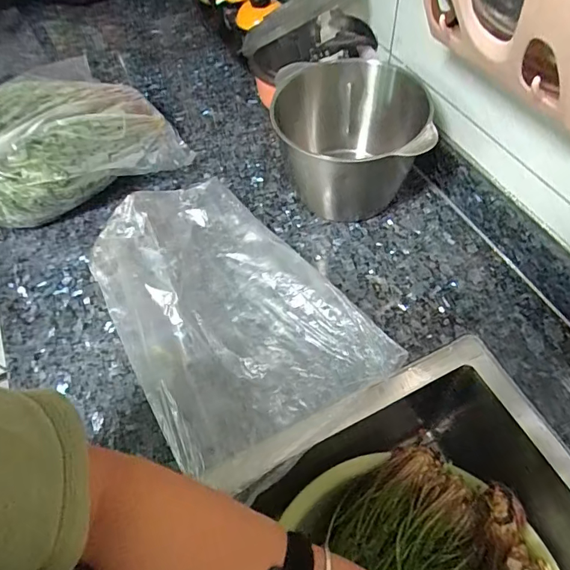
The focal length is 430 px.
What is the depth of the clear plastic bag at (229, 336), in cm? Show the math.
Edge pixels: (96, 239), (309, 437)
Actual size ≈ 32.9 cm
Apparent size = √((309 − 96)² + (437 − 239)²) = 291 px
Depth = focal length × actual size / apparent size = 430 × 32.9 / 291 = 48.6 cm
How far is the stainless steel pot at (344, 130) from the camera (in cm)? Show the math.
Edge pixels: (276, 134), (438, 134)
Actual size ≈ 20.7 cm
Apparent size = 438 − 276 = 162 px
Depth = focal length × actual size / apparent size = 430 × 20.7 / 162 = 54.9 cm
